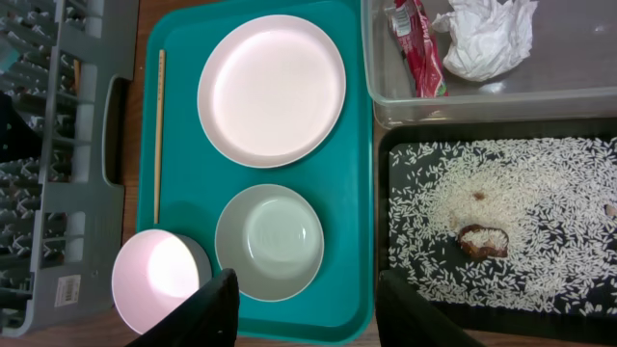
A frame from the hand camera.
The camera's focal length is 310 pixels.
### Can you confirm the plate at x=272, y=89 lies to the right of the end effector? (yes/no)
no

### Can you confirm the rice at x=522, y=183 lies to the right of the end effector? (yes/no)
yes

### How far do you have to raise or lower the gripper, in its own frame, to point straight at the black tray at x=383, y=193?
9.0 cm down

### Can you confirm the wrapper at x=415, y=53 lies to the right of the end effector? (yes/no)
yes

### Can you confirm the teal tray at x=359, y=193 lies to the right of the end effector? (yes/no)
yes

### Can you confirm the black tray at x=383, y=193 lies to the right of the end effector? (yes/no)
yes

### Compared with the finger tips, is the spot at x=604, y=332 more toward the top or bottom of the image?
bottom

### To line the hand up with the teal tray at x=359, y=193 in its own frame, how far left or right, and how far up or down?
5.8 cm right, then 9.5 cm down

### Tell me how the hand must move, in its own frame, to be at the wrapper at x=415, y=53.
11.5 cm right, then 4.9 cm up, then 28.3 cm forward

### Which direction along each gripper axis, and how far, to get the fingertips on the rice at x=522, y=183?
21.2 cm right, then 6.6 cm down, then 20.4 cm forward

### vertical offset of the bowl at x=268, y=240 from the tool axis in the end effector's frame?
15.5 cm down

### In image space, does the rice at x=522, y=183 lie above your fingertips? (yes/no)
yes

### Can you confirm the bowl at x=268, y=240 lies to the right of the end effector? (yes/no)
no

